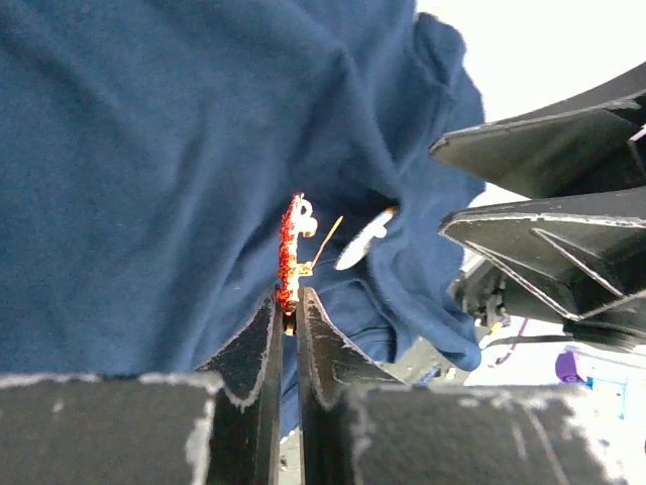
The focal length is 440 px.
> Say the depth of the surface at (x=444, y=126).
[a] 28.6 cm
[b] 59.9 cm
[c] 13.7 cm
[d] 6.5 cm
a
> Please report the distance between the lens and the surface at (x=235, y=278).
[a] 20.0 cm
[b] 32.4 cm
a
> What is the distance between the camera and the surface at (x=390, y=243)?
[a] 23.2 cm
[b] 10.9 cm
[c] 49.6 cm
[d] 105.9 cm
a
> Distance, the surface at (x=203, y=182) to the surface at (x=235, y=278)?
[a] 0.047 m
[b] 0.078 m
a
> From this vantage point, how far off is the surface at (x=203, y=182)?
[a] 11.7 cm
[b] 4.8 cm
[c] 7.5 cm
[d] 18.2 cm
d
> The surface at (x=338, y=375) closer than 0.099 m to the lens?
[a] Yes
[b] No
a
